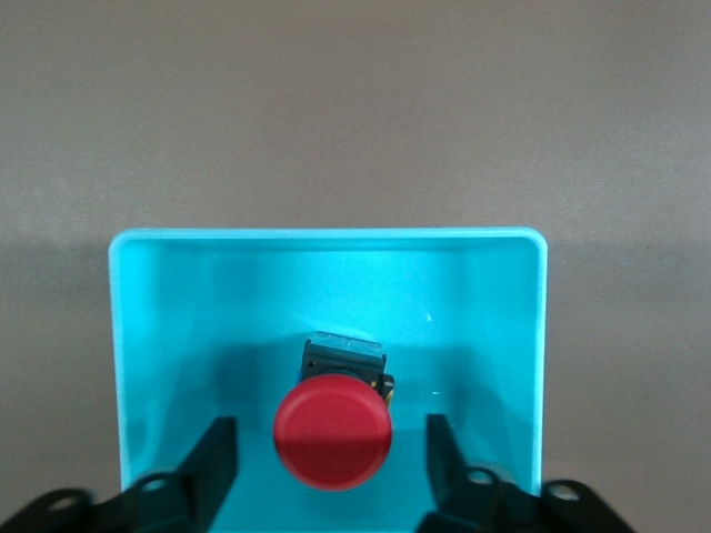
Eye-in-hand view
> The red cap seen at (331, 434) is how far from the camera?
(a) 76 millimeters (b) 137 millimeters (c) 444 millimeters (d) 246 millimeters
b
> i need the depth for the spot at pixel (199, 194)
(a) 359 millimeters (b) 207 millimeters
b
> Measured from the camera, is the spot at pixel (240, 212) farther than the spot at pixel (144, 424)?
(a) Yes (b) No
a
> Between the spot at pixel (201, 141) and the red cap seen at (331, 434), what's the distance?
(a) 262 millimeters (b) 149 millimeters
b
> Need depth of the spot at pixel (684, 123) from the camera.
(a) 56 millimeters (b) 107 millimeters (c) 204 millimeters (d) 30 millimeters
c
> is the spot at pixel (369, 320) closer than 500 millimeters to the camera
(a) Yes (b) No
a
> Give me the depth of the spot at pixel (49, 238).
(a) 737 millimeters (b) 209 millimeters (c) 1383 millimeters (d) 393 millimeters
b
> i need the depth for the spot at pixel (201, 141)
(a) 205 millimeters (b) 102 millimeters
a
